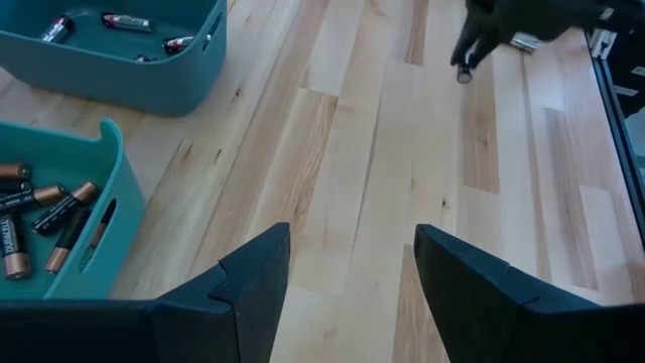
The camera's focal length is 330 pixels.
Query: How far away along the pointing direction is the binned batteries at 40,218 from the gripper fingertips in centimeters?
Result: 12.0 cm
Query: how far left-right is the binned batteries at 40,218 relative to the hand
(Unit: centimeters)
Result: left: 22.2 cm
